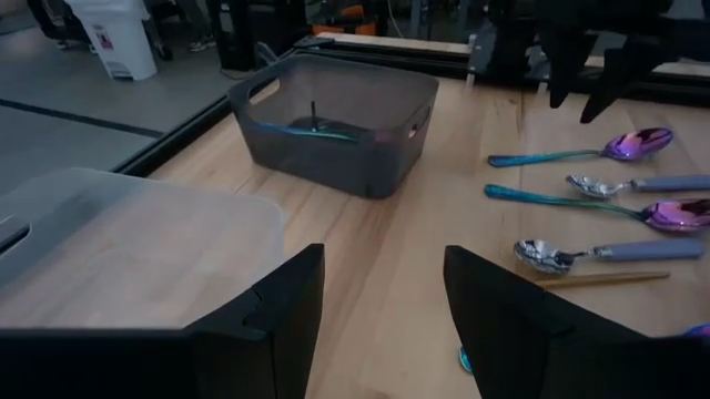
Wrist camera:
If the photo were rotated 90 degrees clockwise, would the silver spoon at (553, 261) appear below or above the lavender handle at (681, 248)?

Above.

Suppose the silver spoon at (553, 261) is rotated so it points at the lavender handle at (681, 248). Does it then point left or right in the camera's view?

Right.

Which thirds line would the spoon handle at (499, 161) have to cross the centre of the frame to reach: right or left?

Left.

